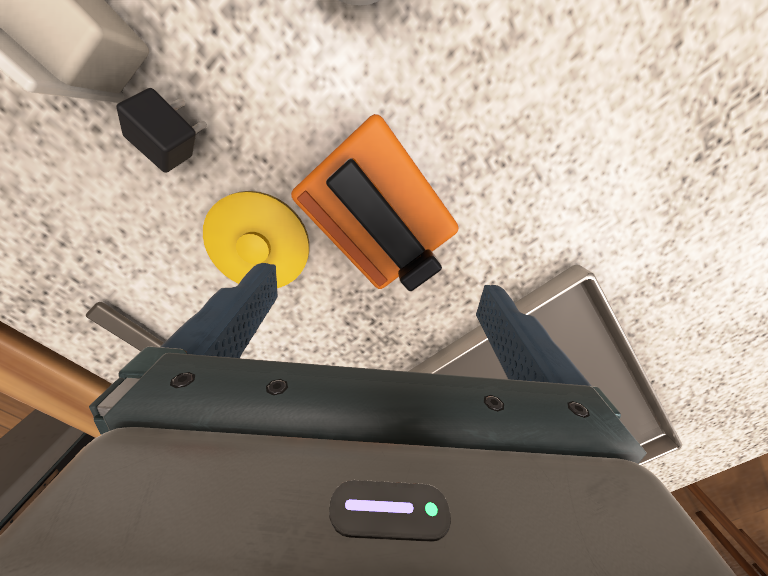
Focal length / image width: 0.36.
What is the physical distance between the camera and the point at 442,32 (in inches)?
8.60

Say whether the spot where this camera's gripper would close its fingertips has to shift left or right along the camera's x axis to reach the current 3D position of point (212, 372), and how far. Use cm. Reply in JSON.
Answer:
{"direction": "left", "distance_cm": 3.8}

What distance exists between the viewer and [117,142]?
0.783 feet

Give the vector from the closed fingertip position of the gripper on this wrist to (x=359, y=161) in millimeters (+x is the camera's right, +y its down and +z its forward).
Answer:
(-15, -87, 40)

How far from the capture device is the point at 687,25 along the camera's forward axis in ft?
0.74

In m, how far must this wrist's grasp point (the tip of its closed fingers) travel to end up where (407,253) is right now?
0.06

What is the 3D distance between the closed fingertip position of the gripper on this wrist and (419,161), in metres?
0.15

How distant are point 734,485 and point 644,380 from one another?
3230 millimetres

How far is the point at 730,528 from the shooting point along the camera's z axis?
166.5 centimetres

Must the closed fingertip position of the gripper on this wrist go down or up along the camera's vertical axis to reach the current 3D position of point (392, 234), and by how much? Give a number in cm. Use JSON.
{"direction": "up", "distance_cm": 3.9}

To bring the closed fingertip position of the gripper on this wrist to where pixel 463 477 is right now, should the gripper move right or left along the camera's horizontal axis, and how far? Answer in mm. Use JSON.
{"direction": "right", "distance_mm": 16}

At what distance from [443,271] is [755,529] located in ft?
14.35

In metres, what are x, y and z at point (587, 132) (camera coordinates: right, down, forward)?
(0.172, -0.132, 0.254)

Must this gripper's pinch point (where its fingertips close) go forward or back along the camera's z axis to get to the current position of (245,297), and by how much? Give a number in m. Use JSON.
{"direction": "back", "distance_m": 0.039}

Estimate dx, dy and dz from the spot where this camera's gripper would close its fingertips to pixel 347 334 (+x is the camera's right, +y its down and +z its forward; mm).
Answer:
(-39, 51, 172)

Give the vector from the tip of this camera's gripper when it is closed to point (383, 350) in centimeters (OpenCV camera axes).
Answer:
(0.1, 7.1, 18.5)

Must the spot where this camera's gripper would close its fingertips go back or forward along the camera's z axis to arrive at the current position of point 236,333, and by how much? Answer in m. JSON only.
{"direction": "back", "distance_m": 0.048}

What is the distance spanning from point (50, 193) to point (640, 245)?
54.5 centimetres

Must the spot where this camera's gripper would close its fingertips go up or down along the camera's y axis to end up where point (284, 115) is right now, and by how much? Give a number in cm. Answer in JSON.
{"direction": "up", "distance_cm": 13.7}

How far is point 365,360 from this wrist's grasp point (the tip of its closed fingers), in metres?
0.21
